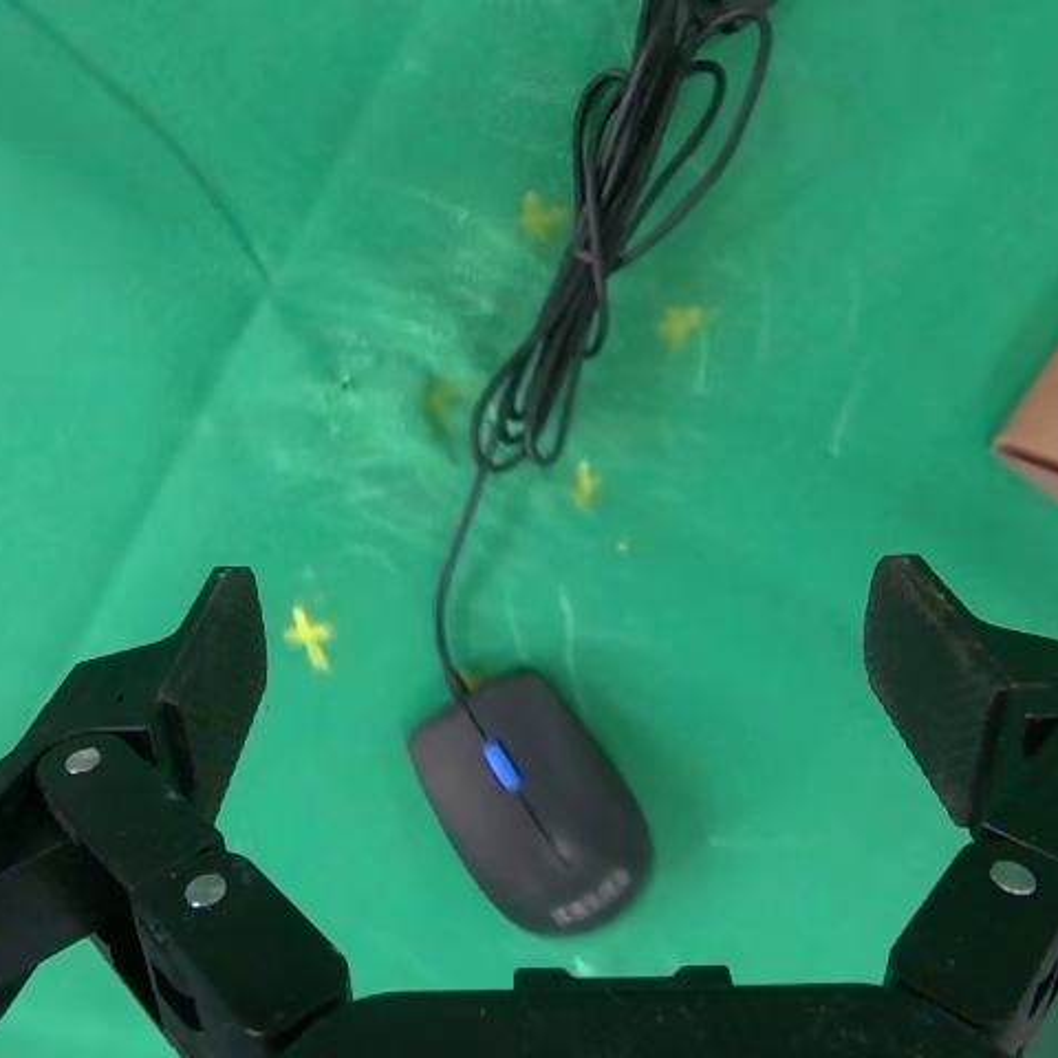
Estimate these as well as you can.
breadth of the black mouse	6.0 centimetres
